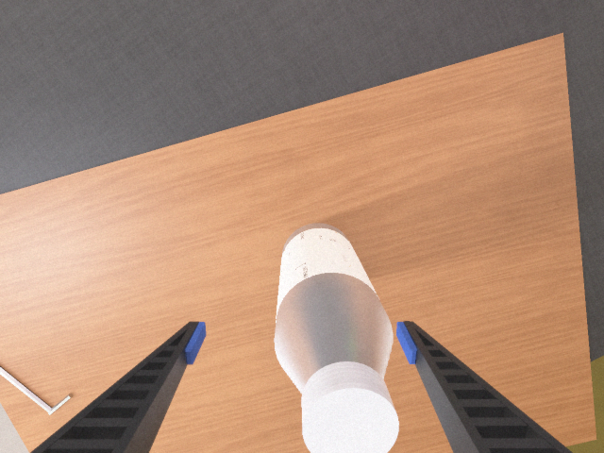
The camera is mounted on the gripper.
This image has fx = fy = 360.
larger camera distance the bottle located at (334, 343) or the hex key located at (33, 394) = The hex key
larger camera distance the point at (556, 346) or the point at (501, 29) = The point at (556, 346)
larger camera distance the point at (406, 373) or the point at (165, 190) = The point at (406, 373)
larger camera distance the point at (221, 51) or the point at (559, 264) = The point at (559, 264)
